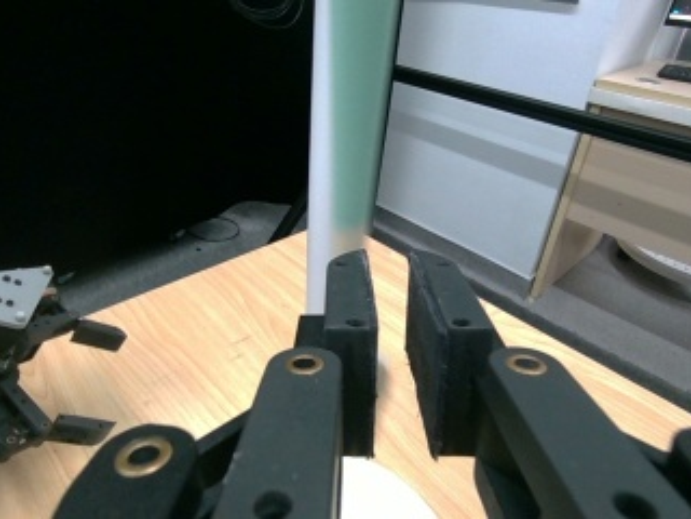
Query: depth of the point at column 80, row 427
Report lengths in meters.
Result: It's roughly 0.329 m from the lens.
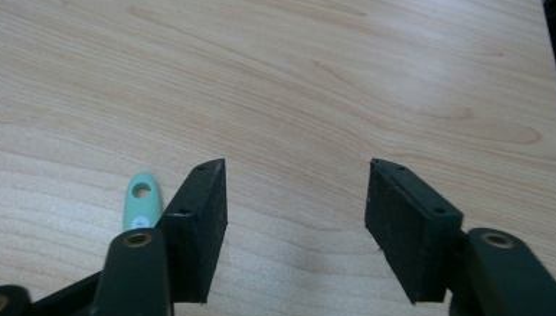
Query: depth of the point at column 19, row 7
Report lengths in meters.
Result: It's roughly 0.176 m from the lens.
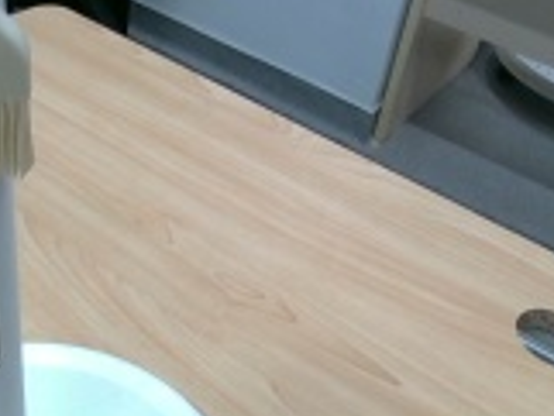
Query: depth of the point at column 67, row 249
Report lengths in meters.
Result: It's roughly 0.475 m from the lens.
